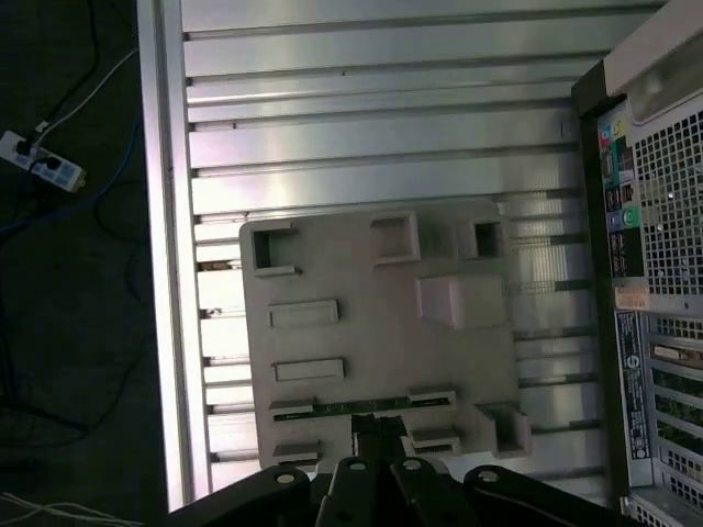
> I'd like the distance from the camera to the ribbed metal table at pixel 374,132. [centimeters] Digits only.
36.9
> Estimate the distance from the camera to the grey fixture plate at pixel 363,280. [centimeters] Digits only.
35.5
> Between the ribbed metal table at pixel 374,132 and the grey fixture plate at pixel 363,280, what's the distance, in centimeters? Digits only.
12.7
